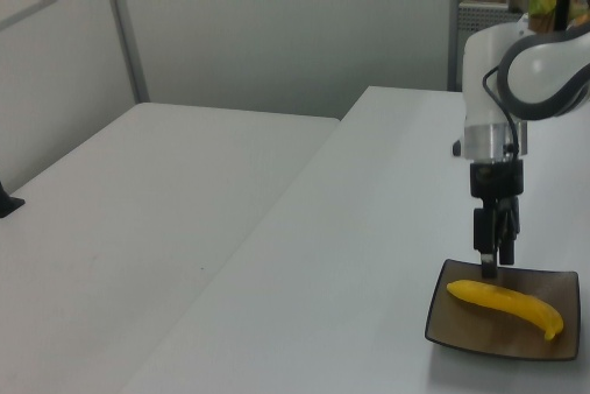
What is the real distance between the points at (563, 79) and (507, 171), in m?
0.18
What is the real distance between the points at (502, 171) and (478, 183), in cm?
3.7
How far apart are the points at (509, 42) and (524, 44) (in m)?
0.10
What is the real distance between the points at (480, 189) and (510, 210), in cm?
6.3
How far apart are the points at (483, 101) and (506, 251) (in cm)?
23.9
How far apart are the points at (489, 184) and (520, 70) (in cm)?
18.7
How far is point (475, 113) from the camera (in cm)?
98.5
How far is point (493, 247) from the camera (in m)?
1.00
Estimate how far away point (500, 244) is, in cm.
109.2
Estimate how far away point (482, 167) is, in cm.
99.9
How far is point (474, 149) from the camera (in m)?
1.00
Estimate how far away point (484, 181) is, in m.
1.00
